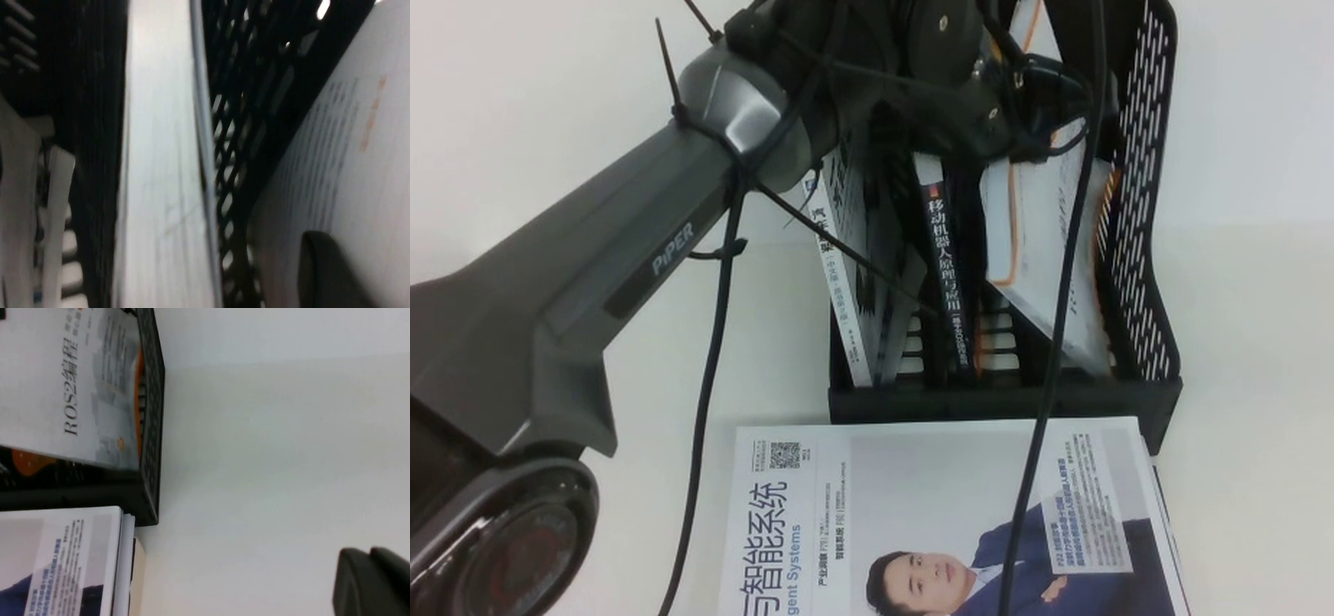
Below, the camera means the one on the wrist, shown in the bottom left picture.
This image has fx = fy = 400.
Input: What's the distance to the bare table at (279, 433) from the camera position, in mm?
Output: 531 millimetres
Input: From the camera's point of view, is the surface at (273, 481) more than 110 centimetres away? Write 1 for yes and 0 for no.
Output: 0
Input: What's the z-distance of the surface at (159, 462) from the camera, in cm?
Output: 50 centimetres
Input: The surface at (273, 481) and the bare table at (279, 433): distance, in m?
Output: 0.07 metres
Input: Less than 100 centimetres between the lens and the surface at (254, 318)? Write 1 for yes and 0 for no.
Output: 1
